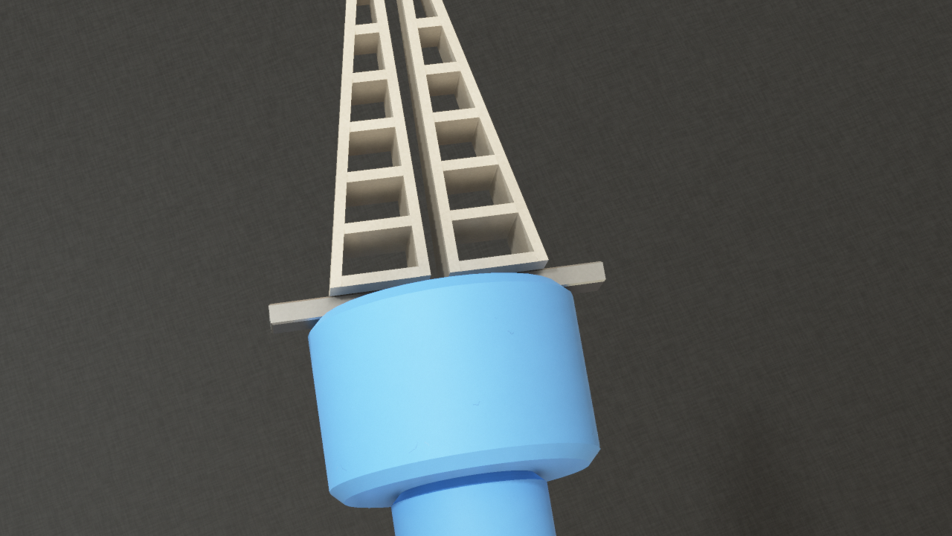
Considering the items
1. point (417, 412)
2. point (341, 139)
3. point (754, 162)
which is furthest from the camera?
point (754, 162)

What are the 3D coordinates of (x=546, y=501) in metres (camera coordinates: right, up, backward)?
(0.019, -0.063, -0.446)

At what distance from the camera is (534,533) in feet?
1.432

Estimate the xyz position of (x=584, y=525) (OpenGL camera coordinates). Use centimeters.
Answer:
(8.6, -20.3, -130.6)

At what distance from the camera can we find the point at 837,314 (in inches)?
54.18

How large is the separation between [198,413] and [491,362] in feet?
3.129

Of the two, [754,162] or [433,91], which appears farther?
[754,162]

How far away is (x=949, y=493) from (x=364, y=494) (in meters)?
0.969

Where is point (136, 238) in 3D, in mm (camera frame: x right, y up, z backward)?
(-290, 25, -1412)

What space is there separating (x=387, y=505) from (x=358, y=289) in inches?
2.58

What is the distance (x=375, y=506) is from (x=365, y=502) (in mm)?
13

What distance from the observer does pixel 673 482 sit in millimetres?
1319

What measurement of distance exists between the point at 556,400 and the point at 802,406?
946mm

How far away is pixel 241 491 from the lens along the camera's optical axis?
1320mm

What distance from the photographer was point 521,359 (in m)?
0.430

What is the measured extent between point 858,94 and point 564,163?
0.269m

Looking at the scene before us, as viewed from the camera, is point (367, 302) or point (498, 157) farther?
point (498, 157)

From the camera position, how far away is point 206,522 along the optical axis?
131.0cm

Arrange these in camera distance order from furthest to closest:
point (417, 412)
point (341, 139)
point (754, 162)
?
point (754, 162), point (341, 139), point (417, 412)

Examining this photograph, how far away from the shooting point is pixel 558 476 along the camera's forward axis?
1.552ft

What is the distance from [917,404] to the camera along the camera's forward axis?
1.343m

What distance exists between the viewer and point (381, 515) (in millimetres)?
1311

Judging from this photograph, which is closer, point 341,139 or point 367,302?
point 367,302
